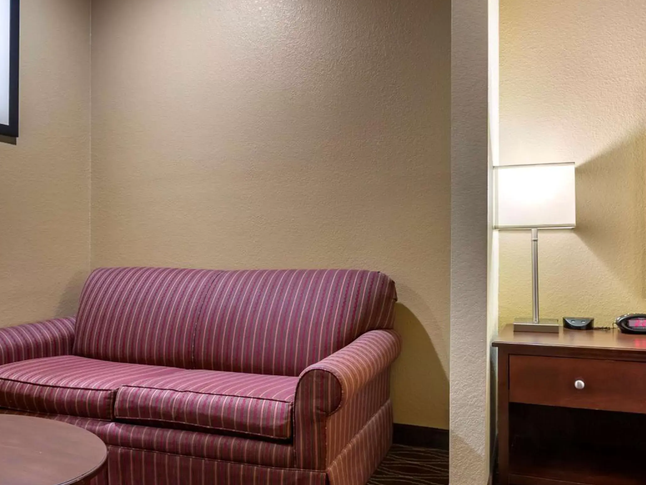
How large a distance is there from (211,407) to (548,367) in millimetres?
1207

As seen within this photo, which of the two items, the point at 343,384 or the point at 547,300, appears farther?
the point at 547,300

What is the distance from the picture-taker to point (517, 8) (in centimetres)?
289

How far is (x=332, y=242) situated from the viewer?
299cm

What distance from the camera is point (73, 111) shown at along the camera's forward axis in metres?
3.34

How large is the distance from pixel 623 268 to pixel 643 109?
2.29 ft

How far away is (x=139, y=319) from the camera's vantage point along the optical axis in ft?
9.31

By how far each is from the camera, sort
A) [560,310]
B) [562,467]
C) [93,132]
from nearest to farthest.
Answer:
[562,467], [560,310], [93,132]

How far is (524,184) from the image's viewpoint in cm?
247

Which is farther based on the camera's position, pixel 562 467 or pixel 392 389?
pixel 392 389

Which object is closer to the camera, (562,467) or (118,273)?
(562,467)

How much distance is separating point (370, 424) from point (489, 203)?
986 millimetres

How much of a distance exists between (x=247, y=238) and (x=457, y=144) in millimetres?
1324

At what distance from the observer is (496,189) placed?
8.40 feet

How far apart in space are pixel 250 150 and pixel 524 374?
1714mm

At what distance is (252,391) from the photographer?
82.9 inches

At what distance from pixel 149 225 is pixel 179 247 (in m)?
0.23

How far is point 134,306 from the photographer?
2877 millimetres

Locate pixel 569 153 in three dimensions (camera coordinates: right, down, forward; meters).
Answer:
(1.11, -0.40, 2.82)

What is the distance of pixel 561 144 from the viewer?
9.29 ft

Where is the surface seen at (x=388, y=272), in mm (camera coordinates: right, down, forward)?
(309, 143, 2901)

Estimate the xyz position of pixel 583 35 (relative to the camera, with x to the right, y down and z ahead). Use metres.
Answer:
(1.16, -0.92, 2.81)

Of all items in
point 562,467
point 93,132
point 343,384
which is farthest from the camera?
point 93,132
